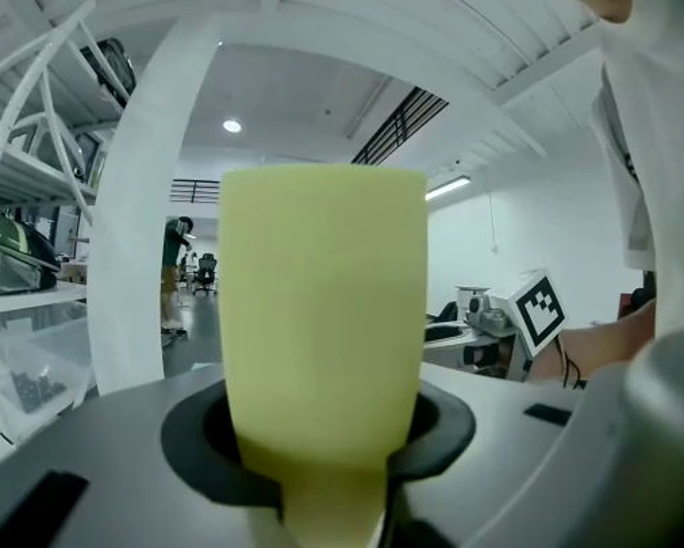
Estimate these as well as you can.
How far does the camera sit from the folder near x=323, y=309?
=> Its depth is about 0.06 m.
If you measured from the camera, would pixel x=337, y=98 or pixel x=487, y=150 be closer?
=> Pixel x=487, y=150 sits closer.
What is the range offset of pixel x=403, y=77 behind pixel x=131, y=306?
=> It's 0.58 m farther away.
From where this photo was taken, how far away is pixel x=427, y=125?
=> About 2.15 m.
